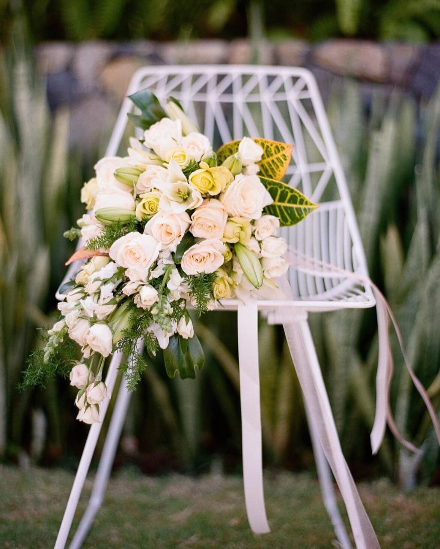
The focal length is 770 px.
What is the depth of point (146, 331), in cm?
101.2
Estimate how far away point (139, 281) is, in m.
0.98
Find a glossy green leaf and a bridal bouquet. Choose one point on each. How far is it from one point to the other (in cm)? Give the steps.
Glossy green leaf: pixel (287, 202), depth ≈ 110.3 cm
Bridal bouquet: pixel (166, 249), depth ≈ 100.3 cm
Difference across the image ≈ 18.1 cm
Depth difference = 110.3 − 100.3 = 10.0 cm
Distance = √(difference across the image² + depth difference²) = √(18.1² + 10.0²) = 20.7 cm
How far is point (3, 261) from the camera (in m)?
1.43
